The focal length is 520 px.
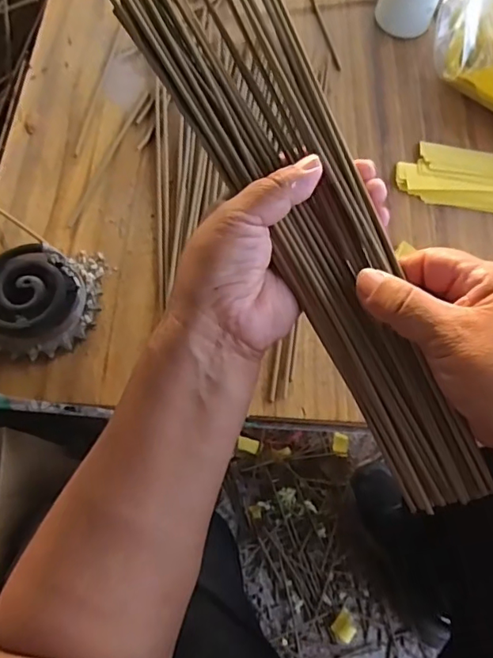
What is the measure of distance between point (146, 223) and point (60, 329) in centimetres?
11.3

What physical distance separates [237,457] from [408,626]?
0.325m

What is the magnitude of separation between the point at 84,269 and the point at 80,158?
0.106 metres

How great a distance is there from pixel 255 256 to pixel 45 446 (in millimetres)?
270

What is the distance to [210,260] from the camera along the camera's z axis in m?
0.253

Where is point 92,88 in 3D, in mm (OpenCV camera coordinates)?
(-136, -213, 468)

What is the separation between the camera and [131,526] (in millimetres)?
252

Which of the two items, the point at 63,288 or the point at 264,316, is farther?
the point at 63,288

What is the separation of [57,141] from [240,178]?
0.243m

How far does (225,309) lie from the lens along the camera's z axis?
25.6 cm

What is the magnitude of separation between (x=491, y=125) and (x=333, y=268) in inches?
12.18

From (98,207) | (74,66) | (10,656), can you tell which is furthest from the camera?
(74,66)

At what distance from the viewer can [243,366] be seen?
270mm

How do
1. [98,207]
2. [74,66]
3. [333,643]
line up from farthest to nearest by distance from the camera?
[333,643] → [74,66] → [98,207]

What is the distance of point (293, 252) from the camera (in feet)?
0.897

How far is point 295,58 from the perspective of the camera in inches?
10.78

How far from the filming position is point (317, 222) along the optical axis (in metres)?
0.275

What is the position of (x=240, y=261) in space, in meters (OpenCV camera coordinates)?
(-0.003, -0.033, 0.254)

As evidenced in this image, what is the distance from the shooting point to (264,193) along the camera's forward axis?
0.838ft

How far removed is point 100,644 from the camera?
9.65 inches

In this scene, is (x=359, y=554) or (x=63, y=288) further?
(x=359, y=554)

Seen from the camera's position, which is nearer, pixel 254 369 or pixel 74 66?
pixel 254 369

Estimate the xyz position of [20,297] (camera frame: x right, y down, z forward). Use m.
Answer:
(-0.153, -0.022, 0.363)
